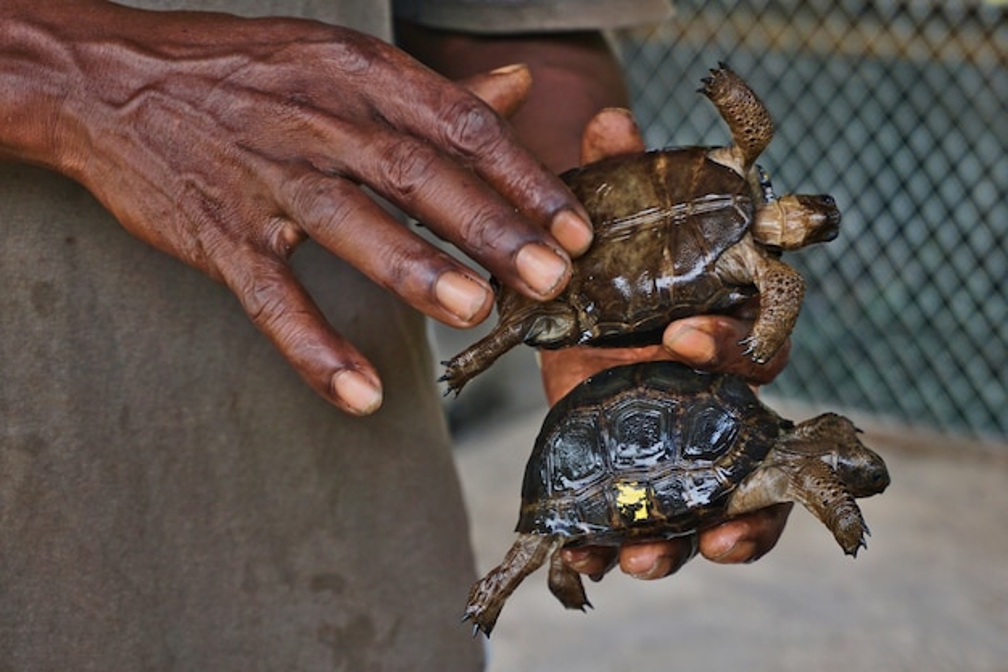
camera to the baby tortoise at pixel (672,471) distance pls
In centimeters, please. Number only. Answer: 66.7
